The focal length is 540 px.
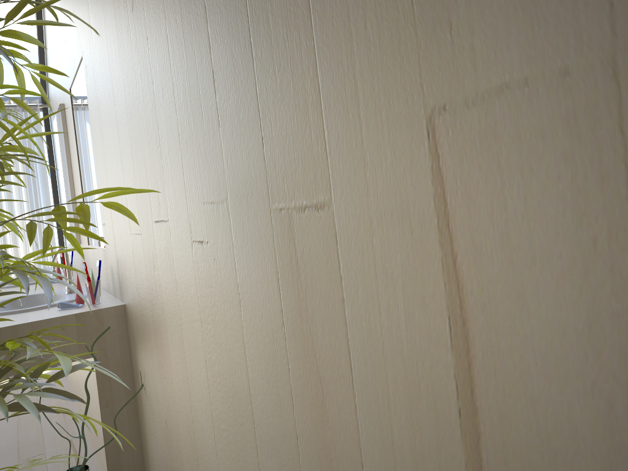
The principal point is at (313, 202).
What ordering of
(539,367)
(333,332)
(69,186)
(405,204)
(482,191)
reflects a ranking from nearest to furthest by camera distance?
(539,367) < (482,191) < (405,204) < (333,332) < (69,186)

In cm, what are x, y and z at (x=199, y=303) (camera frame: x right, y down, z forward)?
(-26, 23, 121)

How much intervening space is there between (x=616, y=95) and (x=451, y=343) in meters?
0.26

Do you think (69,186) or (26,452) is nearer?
(26,452)

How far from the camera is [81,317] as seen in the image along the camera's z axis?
203 centimetres

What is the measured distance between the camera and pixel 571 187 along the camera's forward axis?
0.38 metres

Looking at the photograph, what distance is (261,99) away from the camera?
81 centimetres

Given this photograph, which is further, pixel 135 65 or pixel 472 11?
pixel 135 65

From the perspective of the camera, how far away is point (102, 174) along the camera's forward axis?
2256mm

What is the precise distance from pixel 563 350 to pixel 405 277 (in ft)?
0.59

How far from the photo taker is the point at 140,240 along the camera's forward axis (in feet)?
5.64

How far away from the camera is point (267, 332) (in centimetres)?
89

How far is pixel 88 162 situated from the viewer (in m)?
2.66

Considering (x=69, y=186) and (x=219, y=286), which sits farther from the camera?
(x=69, y=186)

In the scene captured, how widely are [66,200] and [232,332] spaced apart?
299 cm

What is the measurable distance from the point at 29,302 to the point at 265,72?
2.38m

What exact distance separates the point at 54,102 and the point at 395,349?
156 inches

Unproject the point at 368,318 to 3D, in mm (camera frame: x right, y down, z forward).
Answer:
(63, 132, 620)

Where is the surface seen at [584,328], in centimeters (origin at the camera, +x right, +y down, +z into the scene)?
(19, 9, 38)

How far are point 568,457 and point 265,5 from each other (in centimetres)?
64

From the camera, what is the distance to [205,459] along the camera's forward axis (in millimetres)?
1313

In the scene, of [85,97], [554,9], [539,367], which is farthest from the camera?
[85,97]

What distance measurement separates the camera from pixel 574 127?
37cm
